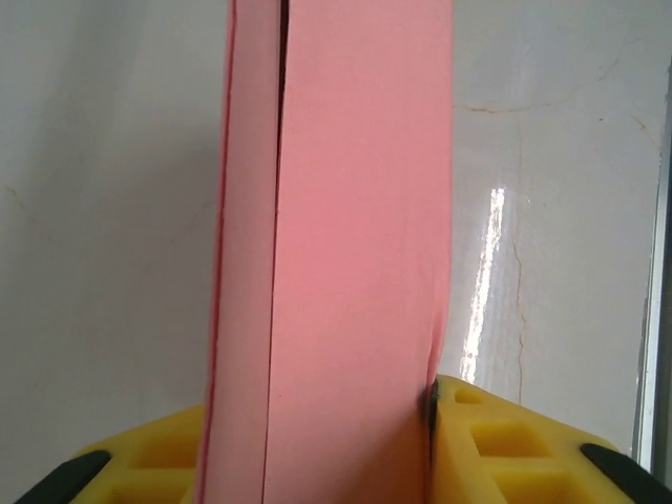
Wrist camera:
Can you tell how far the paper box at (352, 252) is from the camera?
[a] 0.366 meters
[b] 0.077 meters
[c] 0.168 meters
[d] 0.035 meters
[b]
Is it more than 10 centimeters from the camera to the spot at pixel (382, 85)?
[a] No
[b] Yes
[a]
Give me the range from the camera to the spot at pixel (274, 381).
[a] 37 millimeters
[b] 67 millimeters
[b]
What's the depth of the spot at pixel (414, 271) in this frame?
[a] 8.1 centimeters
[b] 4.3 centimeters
[a]
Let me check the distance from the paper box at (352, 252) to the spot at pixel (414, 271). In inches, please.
0.5 inches
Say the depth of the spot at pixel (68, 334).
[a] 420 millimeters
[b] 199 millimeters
[b]
